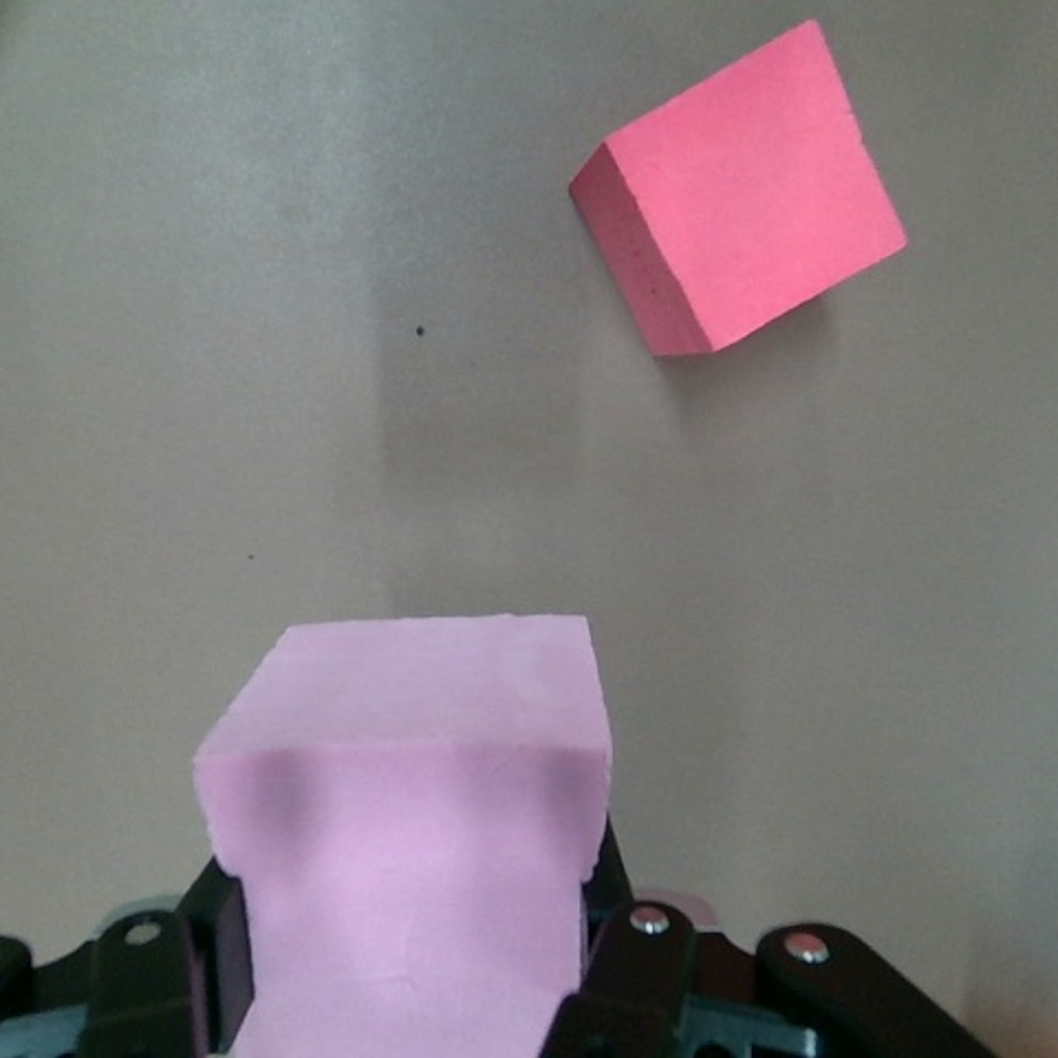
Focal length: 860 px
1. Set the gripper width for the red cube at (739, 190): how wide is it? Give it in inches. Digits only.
3.0
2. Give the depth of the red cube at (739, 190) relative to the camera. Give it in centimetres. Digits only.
21.4
